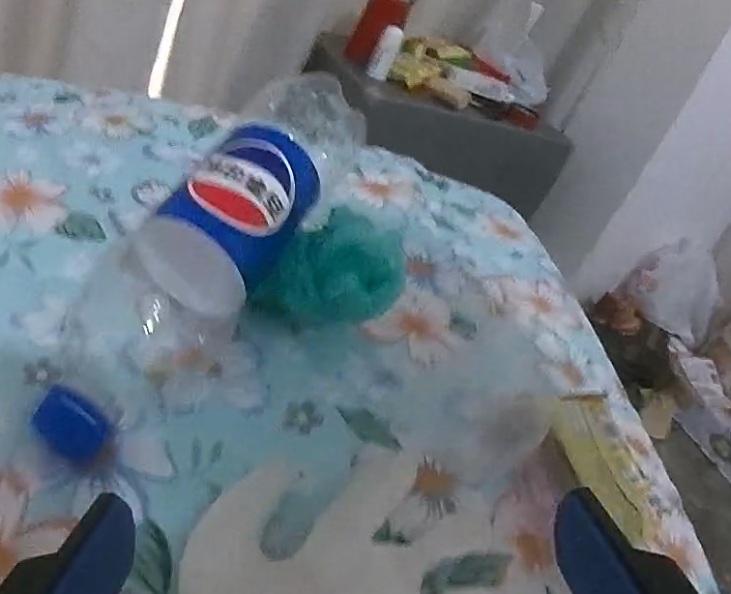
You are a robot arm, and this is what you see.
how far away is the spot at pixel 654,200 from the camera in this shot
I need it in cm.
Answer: 134.2cm
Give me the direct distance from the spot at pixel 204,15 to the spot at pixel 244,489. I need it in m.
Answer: 0.990m
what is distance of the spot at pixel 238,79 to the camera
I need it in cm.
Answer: 112.1cm
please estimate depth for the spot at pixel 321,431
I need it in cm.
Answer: 26.9cm
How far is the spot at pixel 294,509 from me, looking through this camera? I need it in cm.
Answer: 23.2cm
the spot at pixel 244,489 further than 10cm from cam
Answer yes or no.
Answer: Yes
